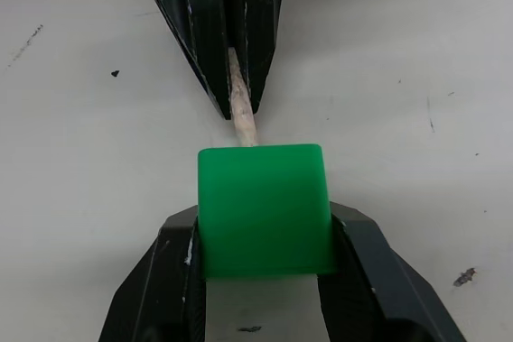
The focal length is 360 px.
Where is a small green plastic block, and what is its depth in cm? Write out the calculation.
Pixel: (263, 195)
Endpoints: (197, 214), (329, 208)
Span in pixels = sqrt((329 - 197)^2 + (214 - 208)^2) = 132 px
Physical span ≈ 2.8 cm
Distance = focal length * physical span / span in pixels = 360 * 2.8 / 132 = 7.6 cm
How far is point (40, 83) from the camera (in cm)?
11.2
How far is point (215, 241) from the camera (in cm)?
7.5
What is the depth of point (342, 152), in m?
0.104
